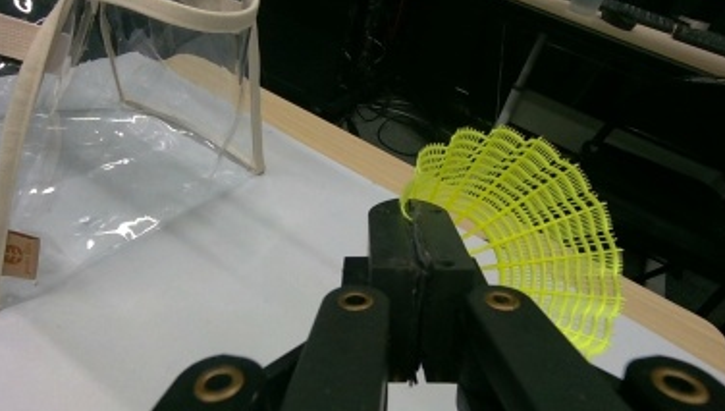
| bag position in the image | (97, 153) |
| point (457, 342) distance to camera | 3.2 inches |
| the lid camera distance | Not in frame |
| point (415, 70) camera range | 78.0 inches |
